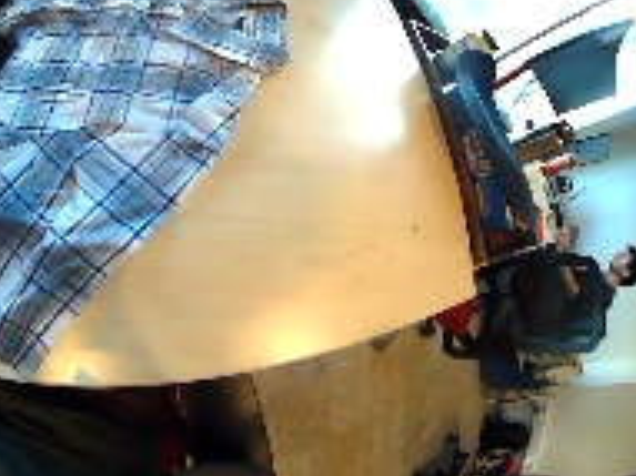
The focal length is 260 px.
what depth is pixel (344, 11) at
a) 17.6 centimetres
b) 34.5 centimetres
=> b) 34.5 centimetres
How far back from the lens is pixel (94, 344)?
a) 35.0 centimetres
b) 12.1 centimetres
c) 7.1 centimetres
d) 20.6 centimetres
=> b) 12.1 centimetres
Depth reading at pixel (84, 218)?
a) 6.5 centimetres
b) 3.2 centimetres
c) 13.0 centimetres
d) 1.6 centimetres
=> c) 13.0 centimetres
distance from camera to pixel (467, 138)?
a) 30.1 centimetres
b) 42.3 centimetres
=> b) 42.3 centimetres
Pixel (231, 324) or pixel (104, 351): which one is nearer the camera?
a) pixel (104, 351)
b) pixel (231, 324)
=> a) pixel (104, 351)
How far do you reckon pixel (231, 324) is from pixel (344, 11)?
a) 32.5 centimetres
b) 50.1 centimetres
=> b) 50.1 centimetres
